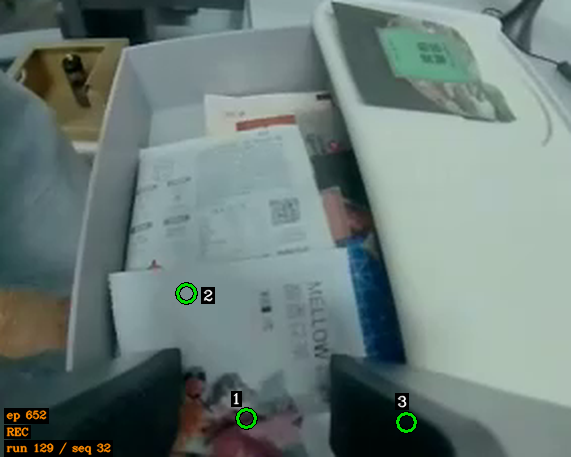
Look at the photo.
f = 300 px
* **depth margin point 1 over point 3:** 5.4 cm.
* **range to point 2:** 11.1 cm.
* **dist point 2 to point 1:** 5.1 cm.
